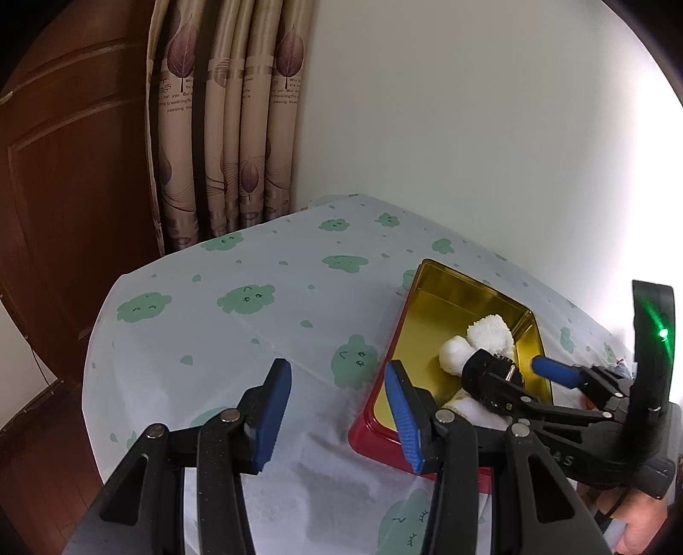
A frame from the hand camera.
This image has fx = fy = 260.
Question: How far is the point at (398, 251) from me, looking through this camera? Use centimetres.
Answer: Looks like 43.0 centimetres.

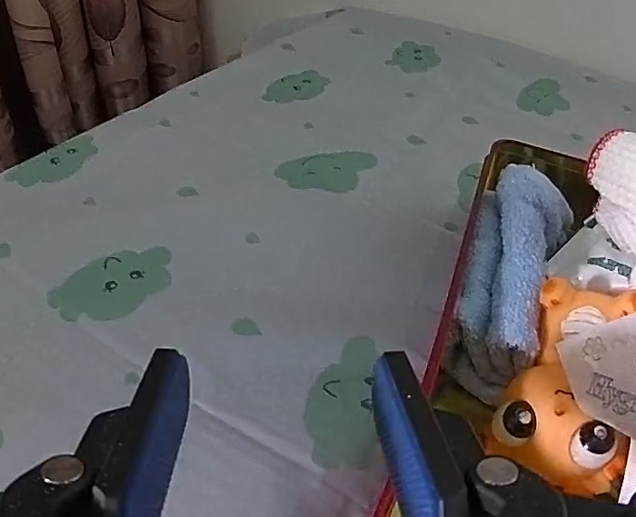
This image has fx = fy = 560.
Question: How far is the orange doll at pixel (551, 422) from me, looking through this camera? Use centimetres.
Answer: Looks like 17.6 centimetres.

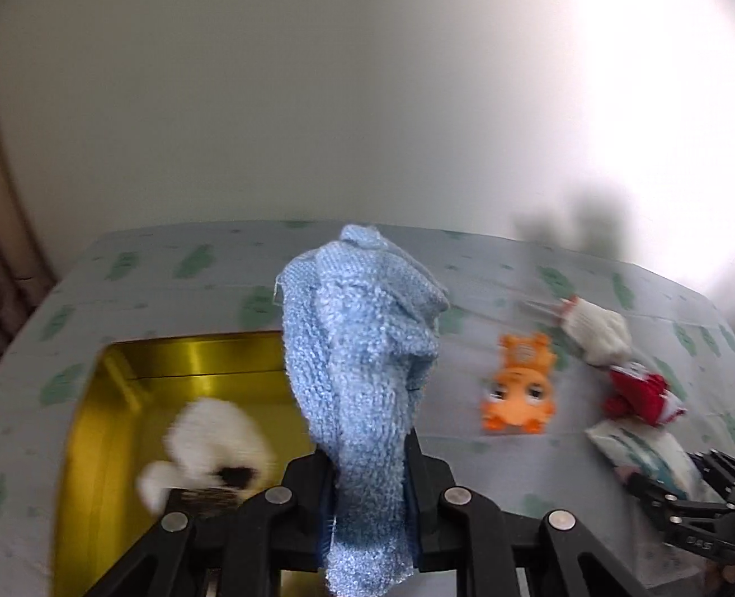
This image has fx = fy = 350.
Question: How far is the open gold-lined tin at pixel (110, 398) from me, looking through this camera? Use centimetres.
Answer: Looks like 21.4 centimetres.

